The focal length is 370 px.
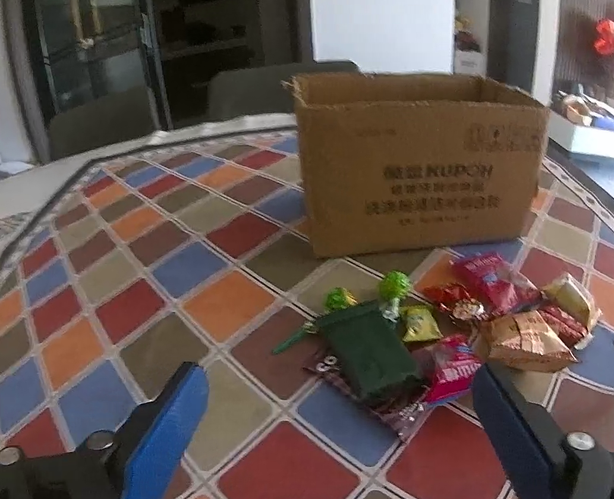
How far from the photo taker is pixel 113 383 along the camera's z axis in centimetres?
25.6

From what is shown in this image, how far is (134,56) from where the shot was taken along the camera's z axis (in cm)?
143.4

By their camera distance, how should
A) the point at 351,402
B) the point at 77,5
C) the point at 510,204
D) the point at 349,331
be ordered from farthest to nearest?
1. the point at 77,5
2. the point at 510,204
3. the point at 349,331
4. the point at 351,402

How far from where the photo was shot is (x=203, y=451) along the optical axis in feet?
0.682

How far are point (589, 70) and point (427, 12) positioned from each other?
1.704m

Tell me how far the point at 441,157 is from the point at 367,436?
225 millimetres

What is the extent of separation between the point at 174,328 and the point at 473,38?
3.986 metres

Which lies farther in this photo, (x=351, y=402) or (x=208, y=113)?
(x=208, y=113)

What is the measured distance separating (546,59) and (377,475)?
2.904 m

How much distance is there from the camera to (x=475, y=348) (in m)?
0.251

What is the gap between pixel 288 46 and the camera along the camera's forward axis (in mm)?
1474

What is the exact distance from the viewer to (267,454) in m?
0.205

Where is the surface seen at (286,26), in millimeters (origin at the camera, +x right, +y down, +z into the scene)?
(-110, -995, 1416)

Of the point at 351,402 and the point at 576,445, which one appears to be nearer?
the point at 576,445

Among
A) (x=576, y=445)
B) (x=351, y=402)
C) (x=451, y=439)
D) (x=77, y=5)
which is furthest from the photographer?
(x=77, y=5)

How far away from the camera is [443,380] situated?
19.7 cm

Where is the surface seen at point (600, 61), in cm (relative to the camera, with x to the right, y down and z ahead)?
(209.5, -143.2, 175.9)

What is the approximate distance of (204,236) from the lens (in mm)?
411

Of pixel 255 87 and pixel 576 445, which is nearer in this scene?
pixel 576 445

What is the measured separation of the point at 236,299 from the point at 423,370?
0.176 meters

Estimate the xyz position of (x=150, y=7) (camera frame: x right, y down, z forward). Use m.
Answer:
(-0.735, -1.096, 1.283)

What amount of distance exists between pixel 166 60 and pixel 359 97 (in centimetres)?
339.0

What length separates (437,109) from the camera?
10.24 inches
